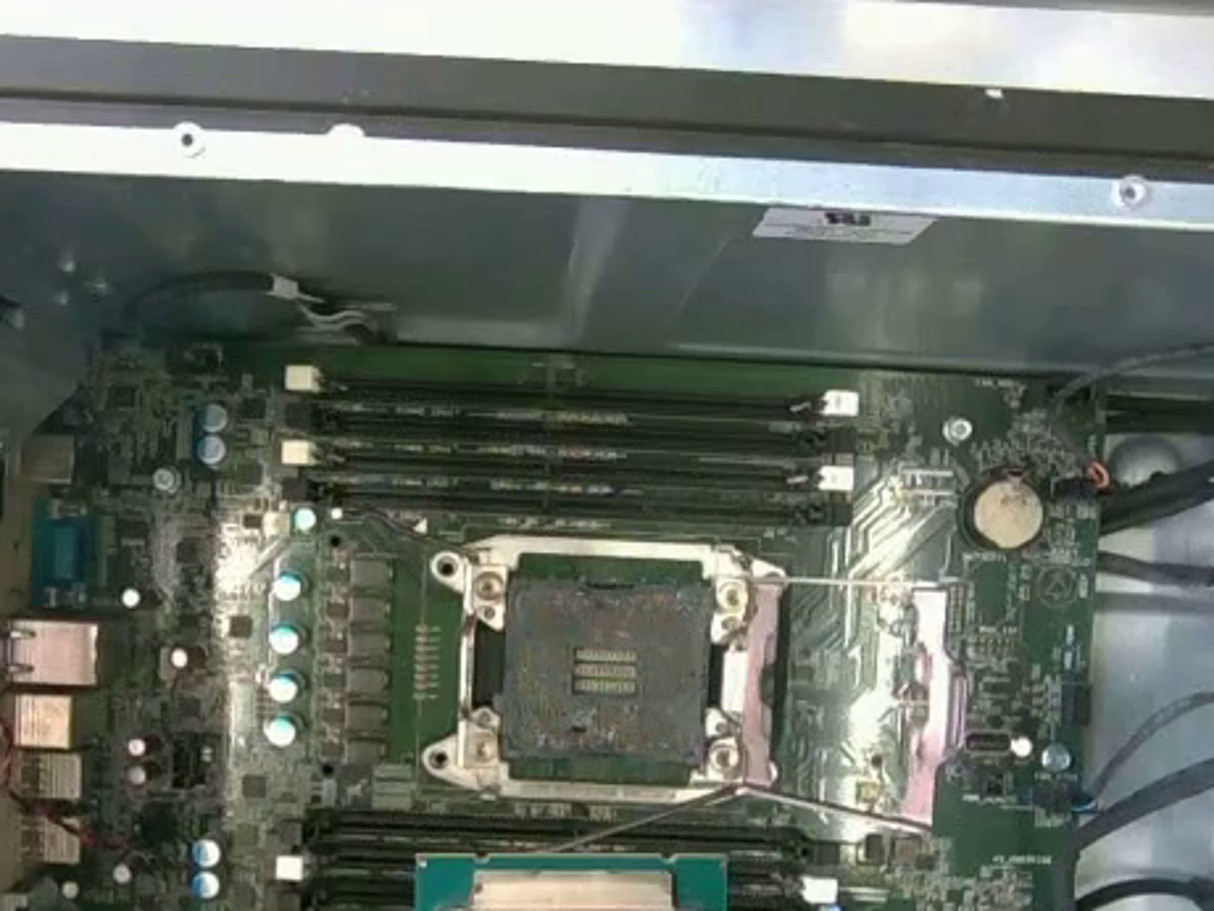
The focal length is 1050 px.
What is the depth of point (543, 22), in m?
0.32
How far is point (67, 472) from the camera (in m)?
0.28
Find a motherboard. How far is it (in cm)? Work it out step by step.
Pixel: (380, 606)
Endpoints: (16, 729), (1080, 744)
Span in pixels = √((1080 − 16)² + (744 − 729)²) = 1064 px
True span ≈ 30.3 cm
Depth = focal length × true span ÷ span in pixels = 1050 × 30.3 ÷ 1064 = 29.9 cm
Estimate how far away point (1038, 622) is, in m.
0.31
